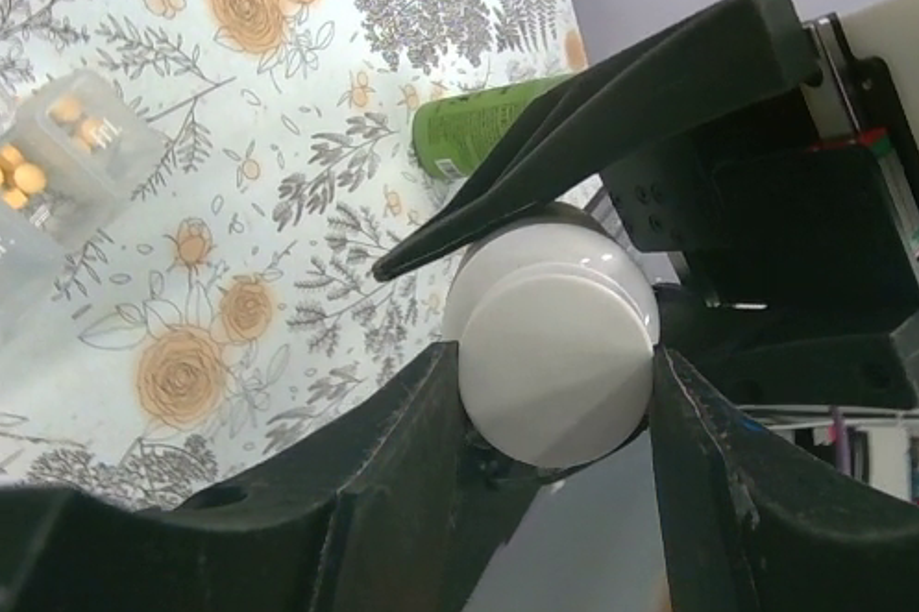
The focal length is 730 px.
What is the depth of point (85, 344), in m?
0.262
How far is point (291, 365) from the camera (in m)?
0.346
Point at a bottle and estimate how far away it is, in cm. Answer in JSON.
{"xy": [459, 130], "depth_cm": 42.3}
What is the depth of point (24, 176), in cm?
24.0
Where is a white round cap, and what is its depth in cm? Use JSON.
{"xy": [553, 346], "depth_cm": 14.0}
